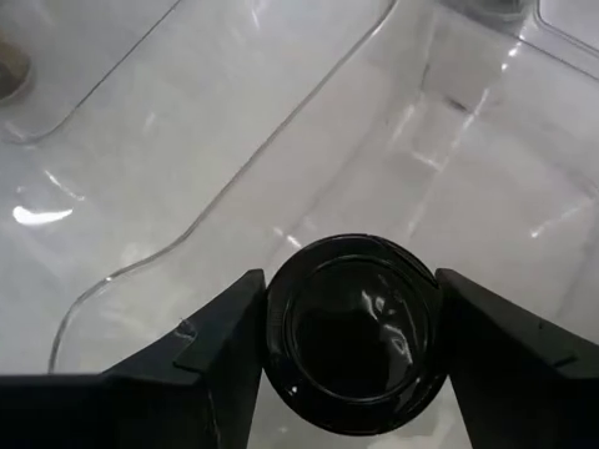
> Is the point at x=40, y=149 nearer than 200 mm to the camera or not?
nope
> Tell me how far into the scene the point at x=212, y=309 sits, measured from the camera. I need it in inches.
Maybe 3.2 in.
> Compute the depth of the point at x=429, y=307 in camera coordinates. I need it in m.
Estimated at 0.092 m.
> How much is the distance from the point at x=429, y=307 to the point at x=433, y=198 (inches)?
Straight line: 6.5 in.
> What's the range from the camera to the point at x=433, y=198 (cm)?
24.5 cm, roughly.
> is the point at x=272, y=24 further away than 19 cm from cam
yep
